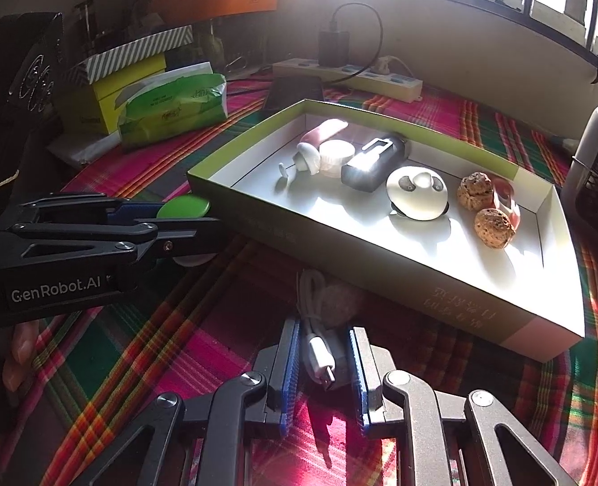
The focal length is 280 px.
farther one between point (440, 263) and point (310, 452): point (440, 263)
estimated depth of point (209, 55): 0.431 metres
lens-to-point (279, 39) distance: 0.500 metres
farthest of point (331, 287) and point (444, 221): point (444, 221)
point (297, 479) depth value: 0.081 metres
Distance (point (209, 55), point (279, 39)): 0.173 metres
